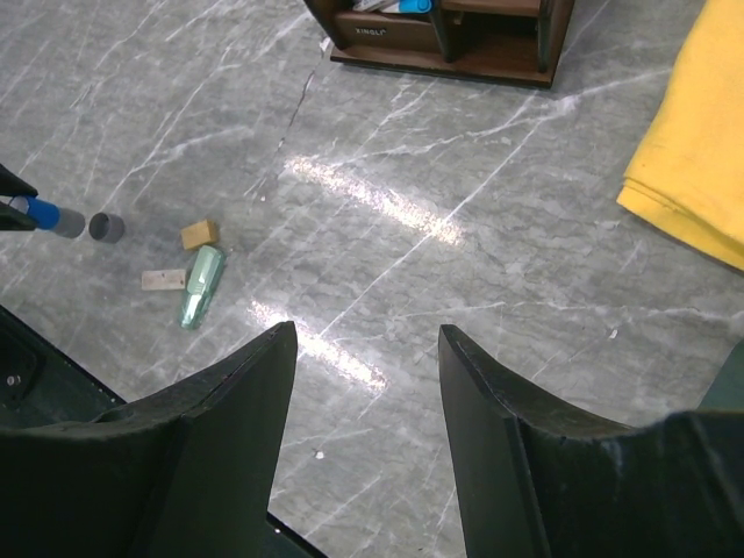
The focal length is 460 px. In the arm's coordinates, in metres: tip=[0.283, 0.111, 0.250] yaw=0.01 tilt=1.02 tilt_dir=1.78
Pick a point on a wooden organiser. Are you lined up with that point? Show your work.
Wooden organiser: at (471, 40)
Spot straight below the gripper: (468, 331)
Error right in the image ≈ 0.011 m
Error up in the image ≈ 0.239 m
Image right, in the arm's axes = (cos(yaw), sin(yaw)) = (cos(0.01), sin(0.01)) = (1.000, 0.010)
Image up, in the arm's axes = (-sin(yaw), cos(yaw)) = (-0.010, 1.000)
Move = error right × image right + error up × image up = 0.011 × (1.000, 0.010) + 0.239 × (-0.010, 1.000) = (0.009, 0.239) m
New position = tip + move = (0.283, 0.111) + (0.009, 0.239) = (0.292, 0.350) m
Length of the move = √(0.009² + 0.239²) = 0.239 m
Lined up (within 0.02 m)? 0.239 ≥ 0.02, so no
